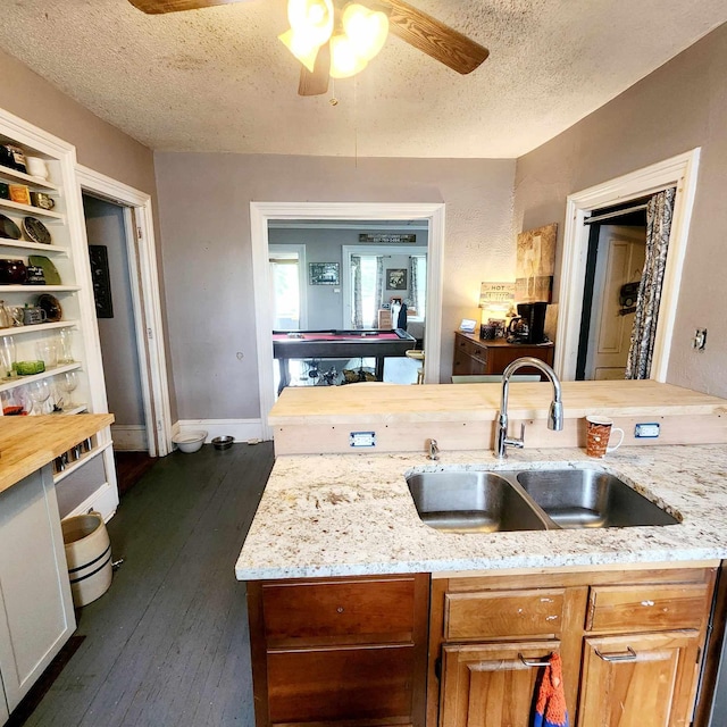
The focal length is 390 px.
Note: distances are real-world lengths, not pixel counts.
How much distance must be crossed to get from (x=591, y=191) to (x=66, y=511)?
12.1 ft

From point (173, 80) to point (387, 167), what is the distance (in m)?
1.78

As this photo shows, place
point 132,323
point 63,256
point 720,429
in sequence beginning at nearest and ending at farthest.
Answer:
point 720,429
point 63,256
point 132,323

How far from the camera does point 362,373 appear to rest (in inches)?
220

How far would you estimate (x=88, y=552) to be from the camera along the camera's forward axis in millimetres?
1819

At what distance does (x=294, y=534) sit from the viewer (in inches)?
39.6

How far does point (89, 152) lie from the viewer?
246cm

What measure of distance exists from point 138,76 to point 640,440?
3.00m

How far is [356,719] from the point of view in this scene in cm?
101

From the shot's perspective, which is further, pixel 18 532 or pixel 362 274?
pixel 362 274

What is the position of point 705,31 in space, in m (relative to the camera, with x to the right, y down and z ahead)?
(1.49, -1.44, 1.71)

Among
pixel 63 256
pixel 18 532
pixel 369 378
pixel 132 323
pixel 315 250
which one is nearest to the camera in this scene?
pixel 18 532

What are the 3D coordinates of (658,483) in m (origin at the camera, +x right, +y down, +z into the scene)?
(0.94, 0.38, 1.25)

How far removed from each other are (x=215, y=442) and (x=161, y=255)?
5.65 feet

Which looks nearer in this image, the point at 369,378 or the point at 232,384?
the point at 232,384

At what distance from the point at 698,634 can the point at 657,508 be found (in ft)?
1.03

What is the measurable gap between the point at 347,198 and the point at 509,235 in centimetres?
149

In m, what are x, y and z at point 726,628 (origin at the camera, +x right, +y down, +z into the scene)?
(0.95, 0.69, 1.03)

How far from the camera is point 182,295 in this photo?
11.5 feet

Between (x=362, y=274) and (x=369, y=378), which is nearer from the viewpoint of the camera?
(x=369, y=378)

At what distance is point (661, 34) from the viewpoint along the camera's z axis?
1733 mm

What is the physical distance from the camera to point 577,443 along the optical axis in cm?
152

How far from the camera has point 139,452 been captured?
3502mm
